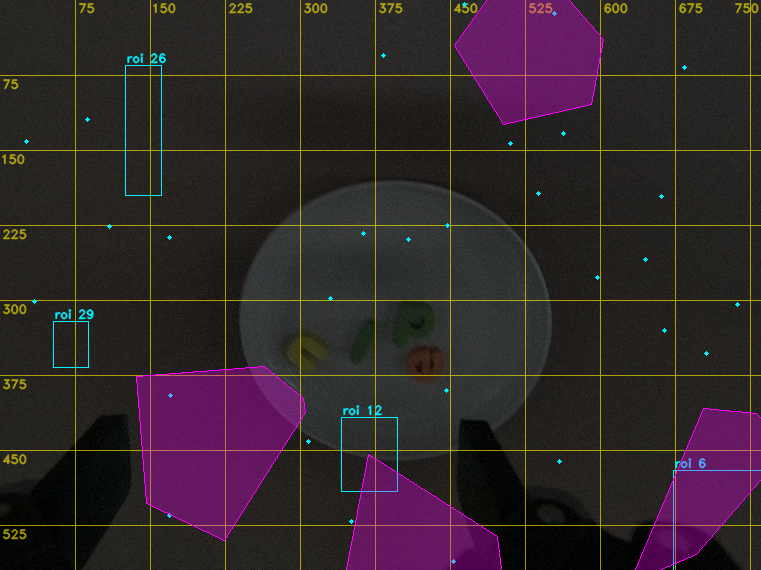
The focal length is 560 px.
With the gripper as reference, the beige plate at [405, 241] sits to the right.
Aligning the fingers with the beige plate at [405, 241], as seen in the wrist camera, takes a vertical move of 2.7 centimeters up.
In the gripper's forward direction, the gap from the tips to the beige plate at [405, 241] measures 20.4 centimeters.
